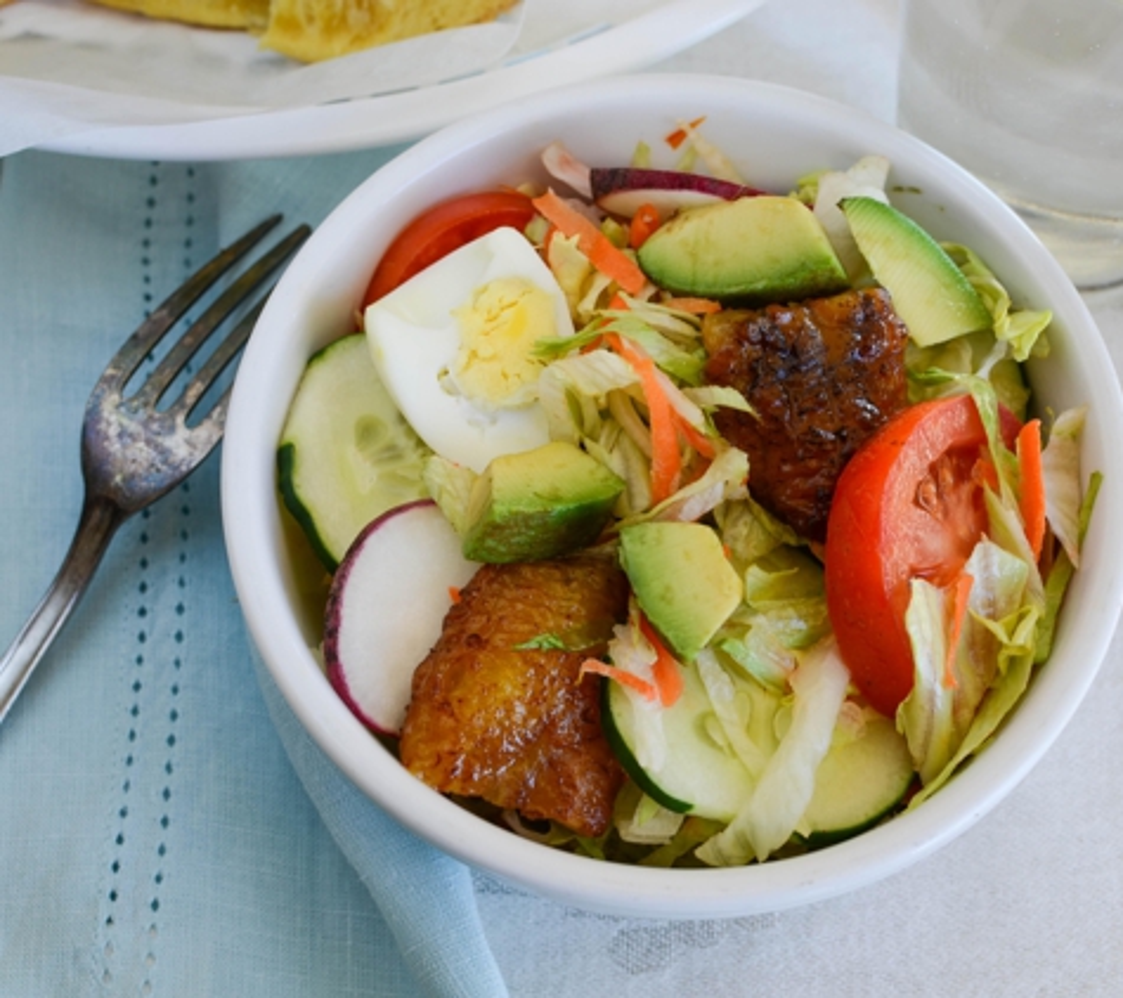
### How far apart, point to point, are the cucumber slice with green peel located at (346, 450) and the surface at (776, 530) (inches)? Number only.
3.3

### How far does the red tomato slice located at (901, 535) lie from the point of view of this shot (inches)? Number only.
12.9

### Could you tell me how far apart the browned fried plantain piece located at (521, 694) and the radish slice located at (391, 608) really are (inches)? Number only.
1.2

